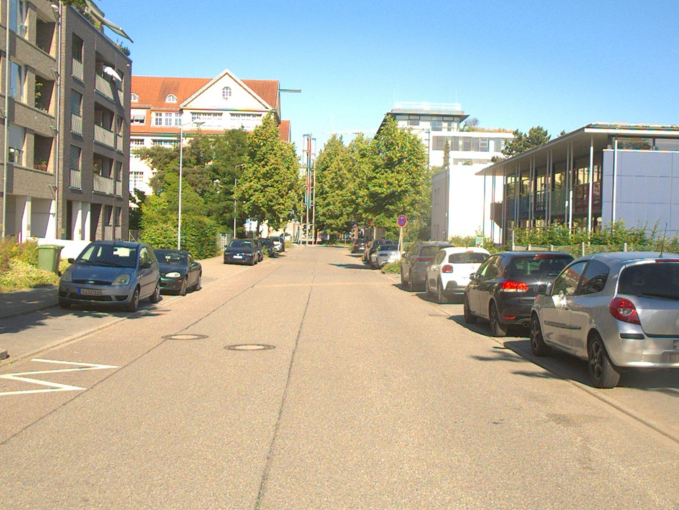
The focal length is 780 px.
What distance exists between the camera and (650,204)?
3898 cm

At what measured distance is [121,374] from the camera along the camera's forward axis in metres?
9.40

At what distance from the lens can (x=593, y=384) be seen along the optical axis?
9.20 meters

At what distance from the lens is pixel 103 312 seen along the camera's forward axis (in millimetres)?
16902

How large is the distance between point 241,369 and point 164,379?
41.8 inches

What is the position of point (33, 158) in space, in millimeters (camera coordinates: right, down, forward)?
(-14996, -4501, 38107)

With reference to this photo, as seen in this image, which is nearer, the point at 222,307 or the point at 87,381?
the point at 87,381

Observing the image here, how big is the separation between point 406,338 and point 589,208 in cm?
2850

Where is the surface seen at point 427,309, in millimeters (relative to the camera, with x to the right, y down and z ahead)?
(2226, 1317, 19621)

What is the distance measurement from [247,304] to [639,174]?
2625 cm

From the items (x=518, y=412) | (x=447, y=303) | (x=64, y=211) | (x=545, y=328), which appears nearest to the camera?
(x=518, y=412)

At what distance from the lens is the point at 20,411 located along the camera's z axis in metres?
7.23

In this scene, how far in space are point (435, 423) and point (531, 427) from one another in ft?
2.76

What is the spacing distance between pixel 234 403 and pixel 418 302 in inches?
581

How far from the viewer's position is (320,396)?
8.15 metres

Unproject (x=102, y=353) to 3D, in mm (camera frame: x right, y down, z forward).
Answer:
(-3349, 1331, 11015)

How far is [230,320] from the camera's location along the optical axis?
1594 centimetres

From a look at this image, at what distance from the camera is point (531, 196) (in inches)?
1997

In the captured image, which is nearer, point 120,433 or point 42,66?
point 120,433

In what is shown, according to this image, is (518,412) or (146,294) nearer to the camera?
(518,412)

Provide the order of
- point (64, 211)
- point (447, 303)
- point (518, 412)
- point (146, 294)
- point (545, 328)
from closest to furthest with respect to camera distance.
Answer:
1. point (518, 412)
2. point (545, 328)
3. point (146, 294)
4. point (447, 303)
5. point (64, 211)

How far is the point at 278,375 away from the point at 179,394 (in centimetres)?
150

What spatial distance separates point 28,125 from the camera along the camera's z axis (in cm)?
3713
